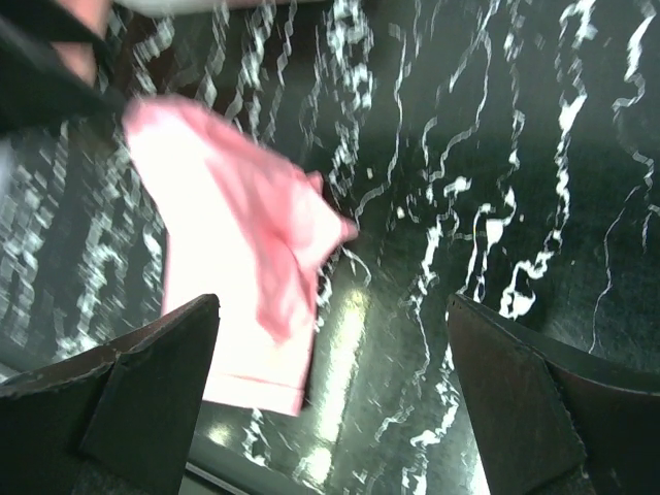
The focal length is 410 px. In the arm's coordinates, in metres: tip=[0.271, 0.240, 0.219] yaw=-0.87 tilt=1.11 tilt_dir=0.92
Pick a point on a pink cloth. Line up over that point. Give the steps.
Pink cloth: pixel (253, 229)
Spot straight below the gripper: (430, 318)
Offset right in the picture ≈ -0.122 m
Offset up in the picture ≈ 0.071 m
Picture right, in the arm's axes = (cos(yaw), sin(yaw)) = (cos(-0.87), sin(-0.87)) = (0.645, -0.764)
Picture up, in the arm's axes = (-sin(yaw), cos(yaw)) = (0.764, 0.645)
Move = offset right * picture right + offset up * picture up = -0.122 * (0.645, -0.764) + 0.071 * (0.764, 0.645) = (-0.024, 0.139) m
Goal = tip + move = (0.271, 0.240) + (-0.024, 0.139) = (0.247, 0.379) m
Length of the move = sqrt((-0.024)^2 + 0.139^2) = 0.141 m
Lined up before moving (within 0.02 m)? 0.141 >= 0.02, so no
